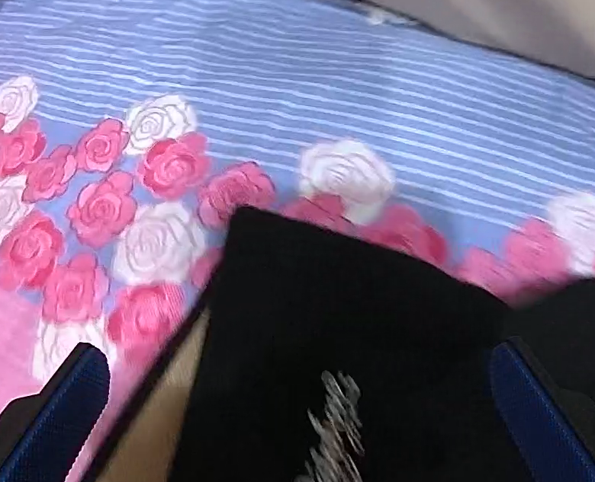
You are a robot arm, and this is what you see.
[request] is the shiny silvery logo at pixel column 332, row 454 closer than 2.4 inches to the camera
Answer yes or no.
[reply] No.
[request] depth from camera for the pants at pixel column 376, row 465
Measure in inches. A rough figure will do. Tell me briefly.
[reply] The camera is 5 inches from the pants at pixel column 376, row 465.
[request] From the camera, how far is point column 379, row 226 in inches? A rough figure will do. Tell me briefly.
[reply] About 7 inches from the camera.
